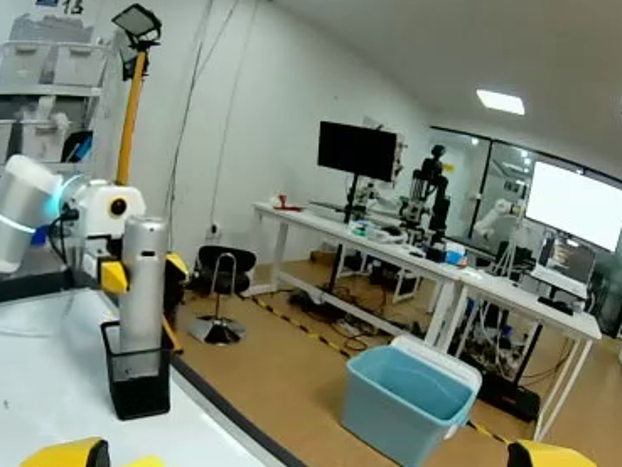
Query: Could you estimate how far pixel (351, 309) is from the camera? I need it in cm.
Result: The depth is 258.2 cm.
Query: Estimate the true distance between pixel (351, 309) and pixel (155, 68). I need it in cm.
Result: Just about 233.9 cm.
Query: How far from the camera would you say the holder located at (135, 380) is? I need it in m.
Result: Approximately 0.337 m.
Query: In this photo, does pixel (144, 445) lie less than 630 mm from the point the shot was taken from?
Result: Yep
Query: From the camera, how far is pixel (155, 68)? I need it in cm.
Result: Somewhere near 226.6 cm.
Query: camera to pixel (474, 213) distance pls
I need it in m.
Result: Close to 5.405 m.
